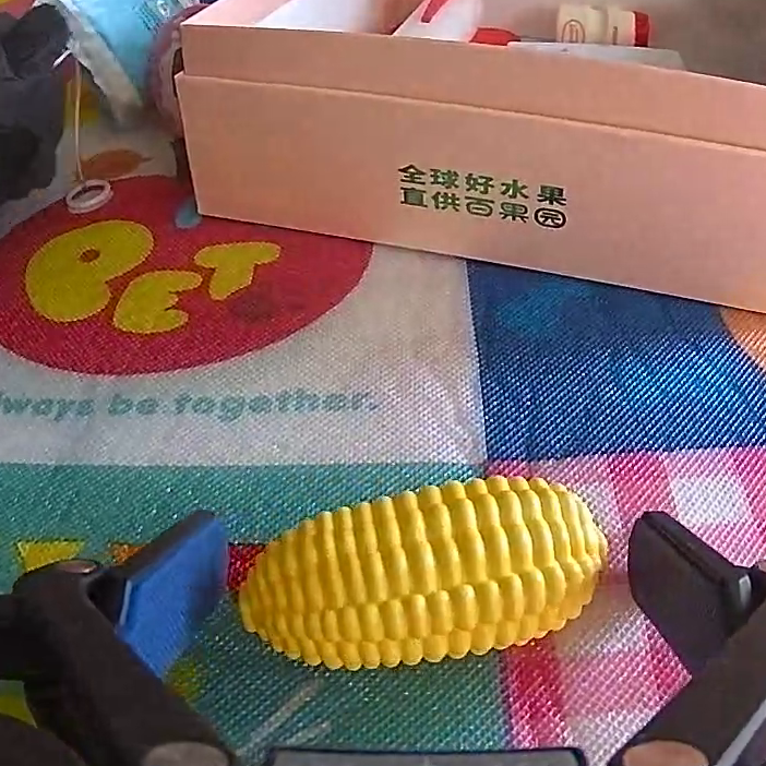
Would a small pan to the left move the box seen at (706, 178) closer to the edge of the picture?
yes

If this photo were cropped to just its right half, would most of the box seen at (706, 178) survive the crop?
yes

